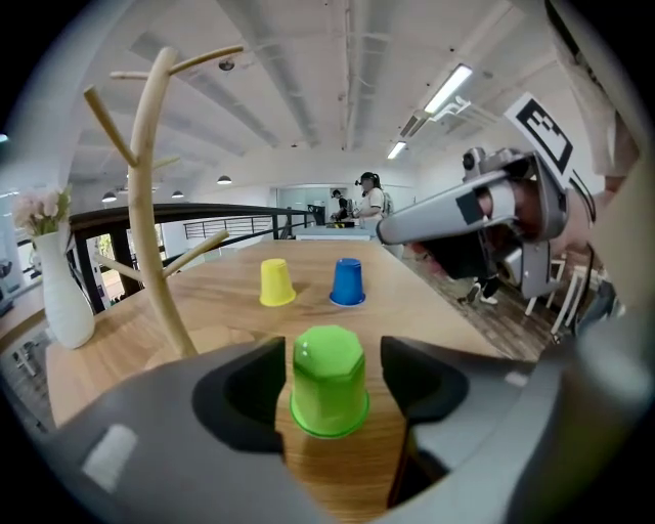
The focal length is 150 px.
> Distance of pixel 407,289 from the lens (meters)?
0.340 m.
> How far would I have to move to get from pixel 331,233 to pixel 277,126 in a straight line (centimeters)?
That's roughly 462.9 cm.
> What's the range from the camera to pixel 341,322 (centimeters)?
Maybe 23.3 cm.
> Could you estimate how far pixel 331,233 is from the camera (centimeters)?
The camera is 163.4 cm from pixel 331,233.
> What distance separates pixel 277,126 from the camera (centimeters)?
It's 367.3 cm away.
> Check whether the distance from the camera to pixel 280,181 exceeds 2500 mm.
Yep
